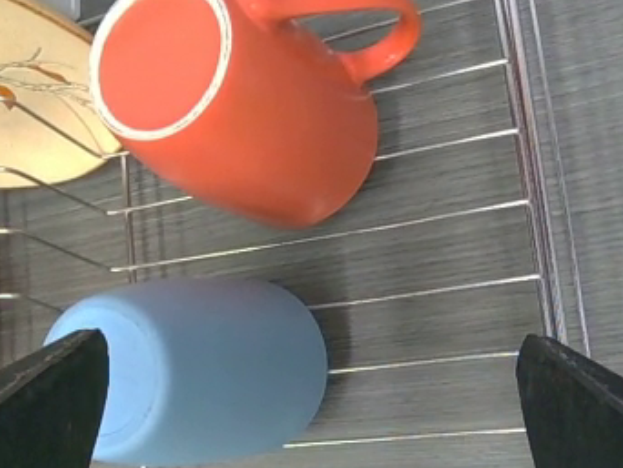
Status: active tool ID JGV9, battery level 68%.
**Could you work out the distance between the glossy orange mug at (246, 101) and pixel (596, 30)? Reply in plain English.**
Estimated: 0.166 m.

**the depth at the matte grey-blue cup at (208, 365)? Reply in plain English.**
It's roughly 0.226 m from the lens.

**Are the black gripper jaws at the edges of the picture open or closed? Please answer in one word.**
Open

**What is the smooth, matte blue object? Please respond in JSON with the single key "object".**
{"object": "cup"}

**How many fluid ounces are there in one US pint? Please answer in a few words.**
16 US fluid ounces

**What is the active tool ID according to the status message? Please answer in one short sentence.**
The active tool ID is JGV9.

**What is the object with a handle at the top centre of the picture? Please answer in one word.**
Mug

